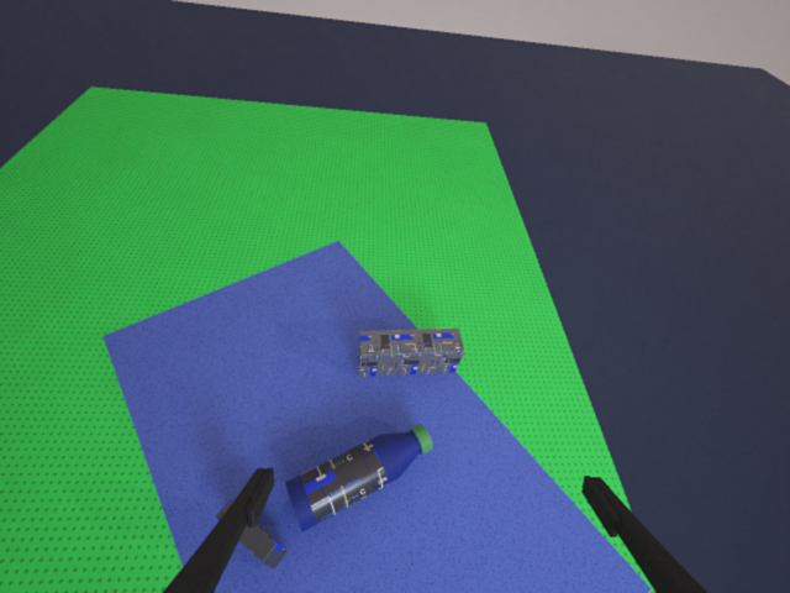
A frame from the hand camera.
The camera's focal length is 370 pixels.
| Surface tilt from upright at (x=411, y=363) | 0 degrees |
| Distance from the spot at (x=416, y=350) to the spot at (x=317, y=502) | 19.3 cm |
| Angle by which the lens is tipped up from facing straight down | 39 degrees |
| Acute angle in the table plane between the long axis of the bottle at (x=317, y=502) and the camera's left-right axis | 28 degrees |
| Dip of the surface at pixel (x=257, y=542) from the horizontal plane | 0 degrees |
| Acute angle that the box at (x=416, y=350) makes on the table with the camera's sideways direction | 6 degrees |
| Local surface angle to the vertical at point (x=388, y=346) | 90 degrees |
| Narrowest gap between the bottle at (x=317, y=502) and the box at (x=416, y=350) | 7.6 cm |
